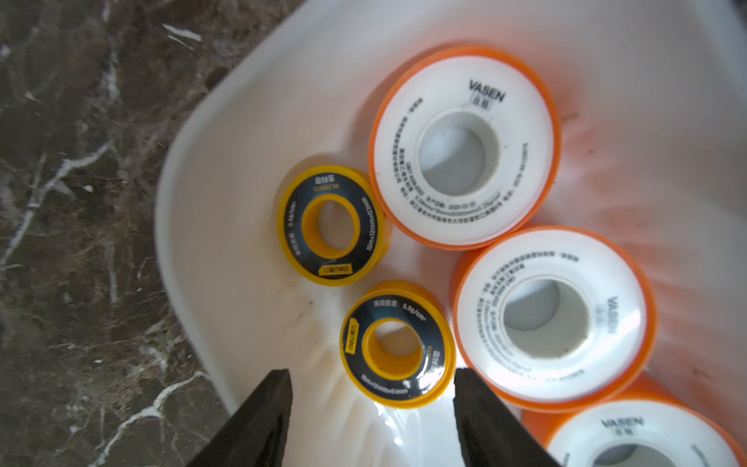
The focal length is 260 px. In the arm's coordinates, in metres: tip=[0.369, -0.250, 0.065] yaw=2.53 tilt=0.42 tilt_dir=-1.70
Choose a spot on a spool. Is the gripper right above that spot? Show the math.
Spool: pixel (397, 343)
Spot straight below the gripper: (389, 322)
Offset right in the image ~ 0.005 m
Offset up in the image ~ -0.010 m
Image right, in the arm's axes = (cos(yaw), sin(yaw)) = (cos(2.53), sin(2.53)) = (-0.819, 0.574)
Image up, in the arm's axes = (-sin(yaw), cos(yaw)) = (-0.574, -0.819)
Move = offset right * image right + offset up * image up = 0.005 * (-0.819, 0.574) + (-0.010) * (-0.574, -0.819) = (0.002, 0.011) m
Goal = tip + move = (0.369, -0.250) + (0.002, 0.011) = (0.371, -0.239) m
Length of the move = sqrt(0.002**2 + 0.011**2) = 0.011 m
Lined up (within 0.02 m)? 0.011 < 0.02, so yes
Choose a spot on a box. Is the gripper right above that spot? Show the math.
Box: pixel (193, 226)
Spot straight below the gripper: (389, 322)
Offset right in the image ~ -0.064 m
Offset up in the image ~ 0.053 m
Image right, in the arm's axes = (cos(yaw), sin(yaw)) = (cos(2.53), sin(2.53)) = (-0.819, 0.574)
Image up, in the arm's axes = (-sin(yaw), cos(yaw)) = (-0.574, -0.819)
Move = offset right * image right + offset up * image up = -0.064 * (-0.819, 0.574) + 0.053 * (-0.574, -0.819) = (0.022, -0.080) m
Goal = tip + move = (0.369, -0.250) + (0.022, -0.080) = (0.391, -0.330) m
Length of the move = sqrt(0.022**2 + (-0.080)**2) = 0.083 m
Lined up (within 0.02 m)? 0.083 >= 0.02, so no
